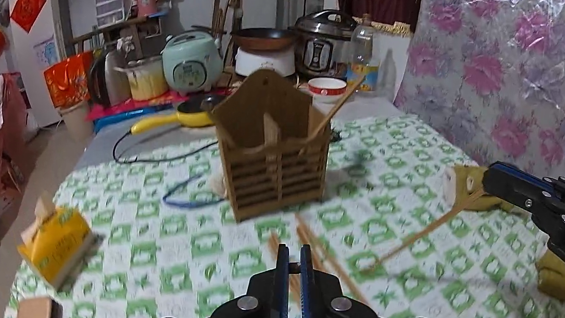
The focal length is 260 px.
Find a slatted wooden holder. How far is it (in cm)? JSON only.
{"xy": [273, 163], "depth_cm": 33.7}
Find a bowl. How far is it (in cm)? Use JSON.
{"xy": [325, 89], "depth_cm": 73.4}
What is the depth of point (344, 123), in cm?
63.7
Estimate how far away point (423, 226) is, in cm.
36.3
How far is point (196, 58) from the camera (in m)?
0.733
